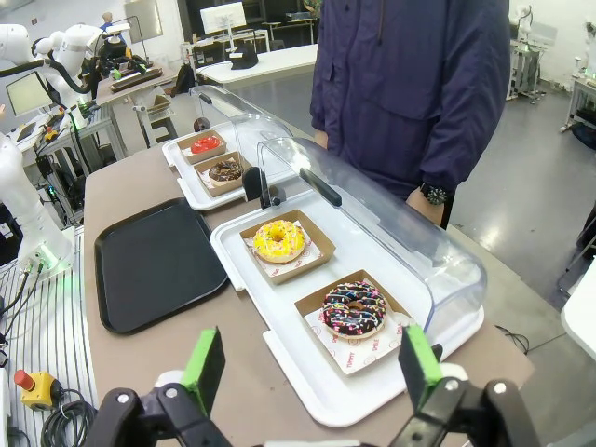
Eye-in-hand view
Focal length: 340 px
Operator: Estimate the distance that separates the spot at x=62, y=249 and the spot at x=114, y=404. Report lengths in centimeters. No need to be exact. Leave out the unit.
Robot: 85
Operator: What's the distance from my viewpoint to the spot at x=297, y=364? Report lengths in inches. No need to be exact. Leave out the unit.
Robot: 17
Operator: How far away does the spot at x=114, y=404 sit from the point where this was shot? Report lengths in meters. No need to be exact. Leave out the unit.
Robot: 0.08
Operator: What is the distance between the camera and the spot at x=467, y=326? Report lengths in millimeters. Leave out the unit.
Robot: 424
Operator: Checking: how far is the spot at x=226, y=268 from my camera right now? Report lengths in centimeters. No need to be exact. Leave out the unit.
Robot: 57
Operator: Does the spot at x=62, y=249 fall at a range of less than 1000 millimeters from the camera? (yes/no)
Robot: Yes
